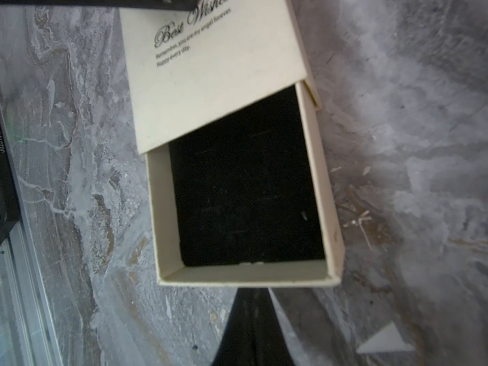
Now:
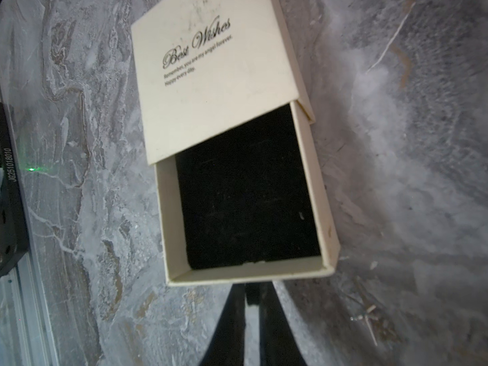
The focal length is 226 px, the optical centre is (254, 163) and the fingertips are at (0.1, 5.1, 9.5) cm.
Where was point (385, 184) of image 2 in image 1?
[376, 87]
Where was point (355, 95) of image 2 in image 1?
[343, 2]
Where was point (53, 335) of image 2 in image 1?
[47, 297]
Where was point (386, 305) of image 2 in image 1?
[379, 208]
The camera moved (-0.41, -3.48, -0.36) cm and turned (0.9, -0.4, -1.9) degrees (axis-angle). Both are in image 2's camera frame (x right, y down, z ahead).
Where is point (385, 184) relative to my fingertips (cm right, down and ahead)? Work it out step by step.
Match in image 1: (376, 87)
Lens distortion: small
Without the rotation = (376, 87) rotated by (-0.9, 0.4, 1.9) degrees = (380, 95)
Parallax in y = 95 − 184 = -89 px
Pixels from centre = 95 − 163 = -68 px
Depth = (focal length × move down − pixels from centre × move ahead) ÷ parallax = (226 × (-3.48) − (-68) × (-0.36)) ÷ (-89) = (-786.48 − 24.48) ÷ (-89) = -810.96 ÷ (-89) = 9.1 cm
Right of the camera = (x − centre x) × depth ÷ focal length = (385 − 254) × 9.1 ÷ 226 = 5.3 cm
Down from the camera = (y − centre y) × depth ÷ focal length = (184 − 163) × 9.1 ÷ 226 = 0.8 cm
From the fingertips = (right, down, depth) − fingertips = (5.3, 0.8, 9.1) − (0.1, 5.1, 9.5) = (5.2, -4.3, -0.4) cm
Between the fingers? no
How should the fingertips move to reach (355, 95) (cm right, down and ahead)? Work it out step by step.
Match in image 1: (343, 2)
Lens distortion: small
Without the rotation = (343, 2) rotated by (-0.9, 0.4, 1.9) degrees = (349, 10)
Parallax in y = 10 − 95 = -85 px
Pixels from centre = 10 − 163 = -153 px
Depth = (focal length × move down − pixels from centre × move ahead) ÷ parallax = (226 × (-3.48) − (-153) × (-0.36)) ÷ (-85) = (-786.48 − 55.08) ÷ (-85) = -841.56 ÷ (-85) = 9.9 cm
Right of the camera ≈ 4.5 cm
Down from the camera ≈ -2.8 cm
From the fingertips = (right, down, depth) − fingertips = (4.5, -2.8, 9.9) − (0.1, 5.1, 9.5) = (4.4, -7.9, 0.4) cm
Between the fingers? no
